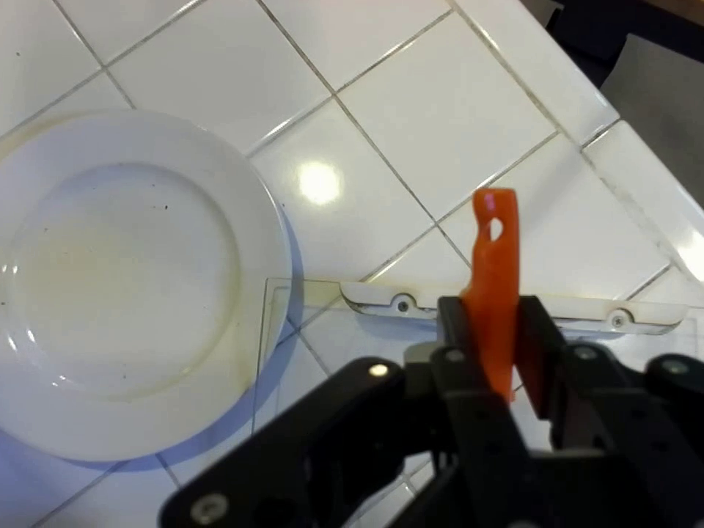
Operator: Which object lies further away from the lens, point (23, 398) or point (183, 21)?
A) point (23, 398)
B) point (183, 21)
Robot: B) point (183, 21)
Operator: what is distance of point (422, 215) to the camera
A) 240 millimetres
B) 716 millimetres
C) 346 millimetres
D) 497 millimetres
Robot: C) 346 millimetres
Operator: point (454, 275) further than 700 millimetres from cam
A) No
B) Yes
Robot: A) No
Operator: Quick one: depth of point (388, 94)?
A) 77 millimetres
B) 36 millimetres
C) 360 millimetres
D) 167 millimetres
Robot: C) 360 millimetres
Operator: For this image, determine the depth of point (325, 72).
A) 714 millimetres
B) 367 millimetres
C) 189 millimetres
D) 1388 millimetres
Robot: B) 367 millimetres
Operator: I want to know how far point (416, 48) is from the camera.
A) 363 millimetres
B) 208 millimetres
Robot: A) 363 millimetres
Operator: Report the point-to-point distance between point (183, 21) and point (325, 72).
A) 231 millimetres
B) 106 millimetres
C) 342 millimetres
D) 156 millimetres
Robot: B) 106 millimetres
